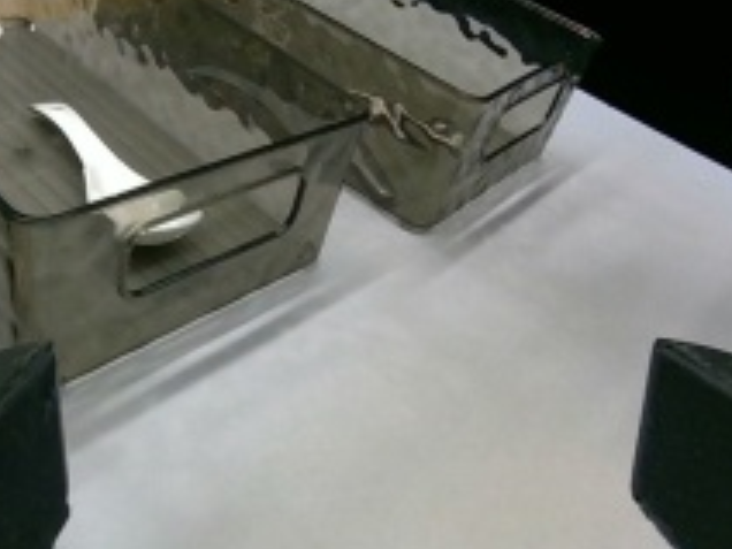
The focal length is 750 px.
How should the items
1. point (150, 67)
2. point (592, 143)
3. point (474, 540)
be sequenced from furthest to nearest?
point (592, 143)
point (150, 67)
point (474, 540)

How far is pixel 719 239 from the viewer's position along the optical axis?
47.3 centimetres

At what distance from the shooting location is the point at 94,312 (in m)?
0.238

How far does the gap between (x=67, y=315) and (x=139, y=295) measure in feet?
0.093

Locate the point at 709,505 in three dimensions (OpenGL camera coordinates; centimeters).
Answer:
(3.9, -2.6, -8.7)

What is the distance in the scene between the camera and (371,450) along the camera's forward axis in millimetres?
269

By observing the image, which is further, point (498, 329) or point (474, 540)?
point (498, 329)

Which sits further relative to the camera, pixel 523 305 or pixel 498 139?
pixel 498 139

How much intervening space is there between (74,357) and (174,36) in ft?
0.601

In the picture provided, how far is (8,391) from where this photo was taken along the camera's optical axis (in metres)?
0.078

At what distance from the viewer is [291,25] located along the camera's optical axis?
0.375m

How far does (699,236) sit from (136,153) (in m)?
0.329

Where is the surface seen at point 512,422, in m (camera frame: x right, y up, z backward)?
(0.058, -0.059, -0.302)

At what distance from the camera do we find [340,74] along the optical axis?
1.214ft

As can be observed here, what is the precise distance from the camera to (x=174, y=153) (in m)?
0.374

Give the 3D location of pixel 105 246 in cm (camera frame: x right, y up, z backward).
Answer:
(-7.9, 0.8, -22.3)

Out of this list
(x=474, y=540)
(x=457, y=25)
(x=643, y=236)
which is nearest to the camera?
(x=474, y=540)

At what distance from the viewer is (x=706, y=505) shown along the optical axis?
8.7 cm

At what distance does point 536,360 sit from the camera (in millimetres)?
335

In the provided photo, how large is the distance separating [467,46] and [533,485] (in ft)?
1.010

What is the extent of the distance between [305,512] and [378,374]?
7.4 cm

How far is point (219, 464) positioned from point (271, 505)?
0.023 metres

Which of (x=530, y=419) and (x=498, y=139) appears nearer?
(x=530, y=419)
